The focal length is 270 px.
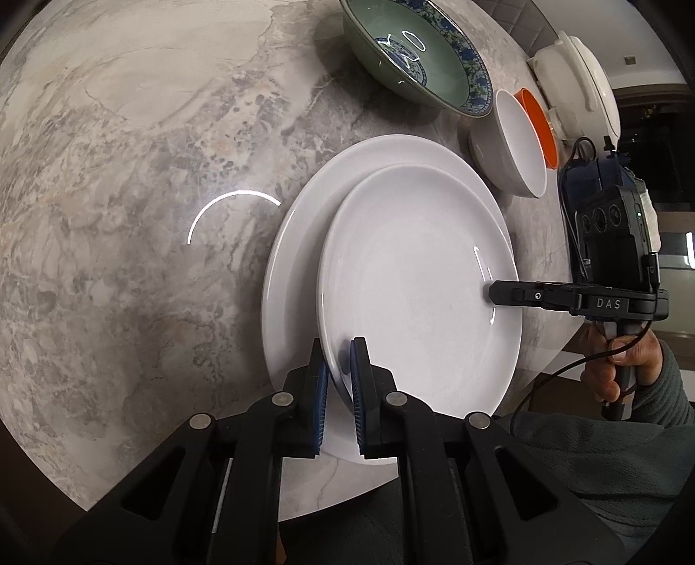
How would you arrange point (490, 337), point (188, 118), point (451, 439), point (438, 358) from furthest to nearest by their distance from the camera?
point (490, 337) → point (438, 358) → point (188, 118) → point (451, 439)

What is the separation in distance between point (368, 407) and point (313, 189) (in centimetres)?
9.5

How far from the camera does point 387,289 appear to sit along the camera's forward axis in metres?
0.15

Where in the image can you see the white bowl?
[513,147]

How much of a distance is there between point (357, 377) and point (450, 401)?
0.391ft

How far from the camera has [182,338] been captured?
115 millimetres

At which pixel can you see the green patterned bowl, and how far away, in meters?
[413,57], 0.167 meters

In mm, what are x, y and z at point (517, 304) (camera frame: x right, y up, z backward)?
(135, -17, -171)

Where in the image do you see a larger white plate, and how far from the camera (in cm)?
(295, 260), 11.7 cm

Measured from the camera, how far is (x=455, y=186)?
0.524 ft

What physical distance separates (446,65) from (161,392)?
0.32 metres

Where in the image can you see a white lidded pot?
[577,82]

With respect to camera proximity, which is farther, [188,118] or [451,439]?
[188,118]

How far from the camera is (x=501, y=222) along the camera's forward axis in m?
0.20

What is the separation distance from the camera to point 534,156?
0.21 m

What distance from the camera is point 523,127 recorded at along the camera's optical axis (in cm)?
19.8

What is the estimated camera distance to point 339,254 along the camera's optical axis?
12.3cm

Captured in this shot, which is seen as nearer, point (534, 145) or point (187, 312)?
point (187, 312)

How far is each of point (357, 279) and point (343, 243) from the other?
2.1 centimetres

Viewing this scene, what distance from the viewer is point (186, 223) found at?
114 mm

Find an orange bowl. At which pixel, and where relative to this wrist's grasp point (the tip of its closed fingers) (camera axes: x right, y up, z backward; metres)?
(541, 126), offset (0.281, 0.251, -0.114)

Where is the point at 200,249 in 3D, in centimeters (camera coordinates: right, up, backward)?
(-6.9, 1.6, -11.8)

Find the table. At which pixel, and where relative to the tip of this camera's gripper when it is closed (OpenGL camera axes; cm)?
[130, 173], offset (-10.6, 8.9, 3.5)
